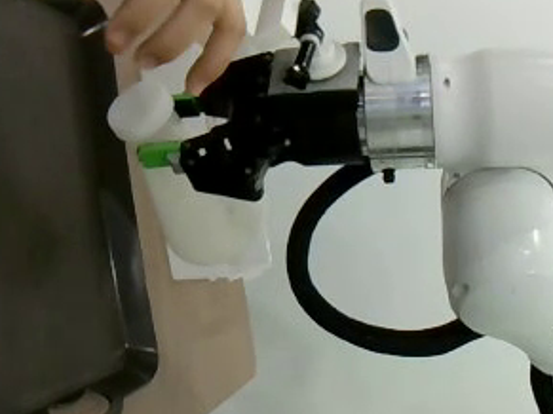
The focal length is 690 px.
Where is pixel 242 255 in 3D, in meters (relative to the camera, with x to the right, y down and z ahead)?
(-0.044, 0.061, 0.875)

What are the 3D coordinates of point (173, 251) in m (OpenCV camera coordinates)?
(-0.123, 0.052, 0.818)

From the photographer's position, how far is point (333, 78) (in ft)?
1.54

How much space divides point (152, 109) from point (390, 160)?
18.0cm

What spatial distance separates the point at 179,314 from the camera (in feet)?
2.65

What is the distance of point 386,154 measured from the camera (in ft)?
1.54

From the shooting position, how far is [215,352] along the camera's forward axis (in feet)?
2.95

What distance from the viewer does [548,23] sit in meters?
1.58

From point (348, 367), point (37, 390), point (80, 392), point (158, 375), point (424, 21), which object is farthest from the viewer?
point (348, 367)

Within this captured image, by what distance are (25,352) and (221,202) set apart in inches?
14.56

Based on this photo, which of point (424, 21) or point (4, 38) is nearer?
point (4, 38)

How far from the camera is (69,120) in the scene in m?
0.63

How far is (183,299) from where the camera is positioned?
0.83 metres

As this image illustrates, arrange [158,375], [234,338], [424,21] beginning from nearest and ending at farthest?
1. [158,375]
2. [234,338]
3. [424,21]

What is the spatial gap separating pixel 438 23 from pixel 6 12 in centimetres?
129.1

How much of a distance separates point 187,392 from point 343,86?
462mm

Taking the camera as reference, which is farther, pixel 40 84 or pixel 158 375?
pixel 158 375

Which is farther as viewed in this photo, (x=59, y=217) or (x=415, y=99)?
(x=59, y=217)

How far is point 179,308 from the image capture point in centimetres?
81.1

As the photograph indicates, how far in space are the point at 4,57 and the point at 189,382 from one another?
1.444 ft

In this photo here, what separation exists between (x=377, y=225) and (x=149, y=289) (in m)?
1.12

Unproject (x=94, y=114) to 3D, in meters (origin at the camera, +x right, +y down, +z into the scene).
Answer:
(-0.183, -0.095, 0.676)

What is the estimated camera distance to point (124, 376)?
2.049 ft
